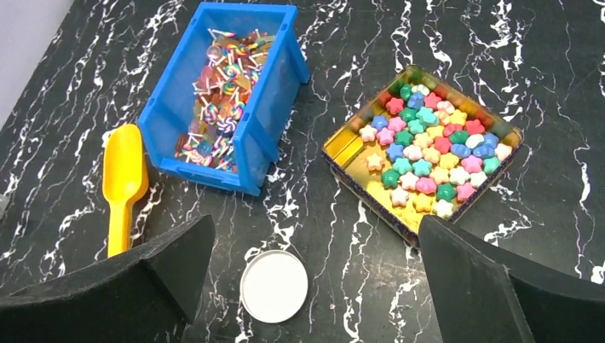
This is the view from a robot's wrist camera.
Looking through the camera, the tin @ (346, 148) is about 49.0 cm away.
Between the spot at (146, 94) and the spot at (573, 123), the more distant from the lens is the spot at (146, 94).
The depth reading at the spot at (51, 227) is 59.0 cm.
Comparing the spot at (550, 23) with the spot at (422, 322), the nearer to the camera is the spot at (422, 322).
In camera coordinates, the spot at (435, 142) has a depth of 45.7 cm.
